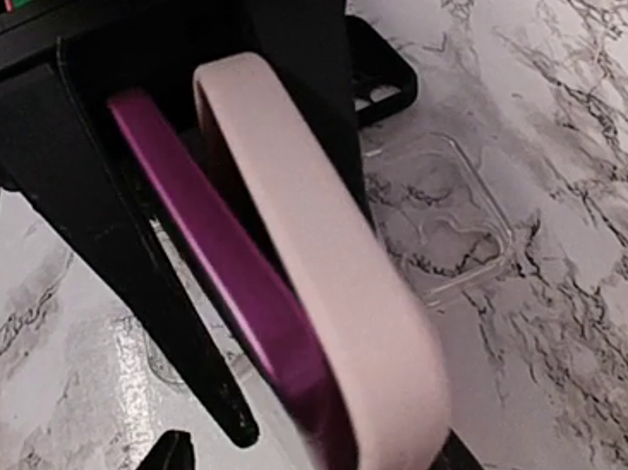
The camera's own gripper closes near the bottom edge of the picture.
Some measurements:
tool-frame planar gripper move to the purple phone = 0.3 inches to the left, then 1.5 inches up
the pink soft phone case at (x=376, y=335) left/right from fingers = 0.3 inches to the right
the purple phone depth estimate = 2.9 inches
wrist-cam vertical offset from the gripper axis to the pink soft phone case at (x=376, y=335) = 1.5 inches up
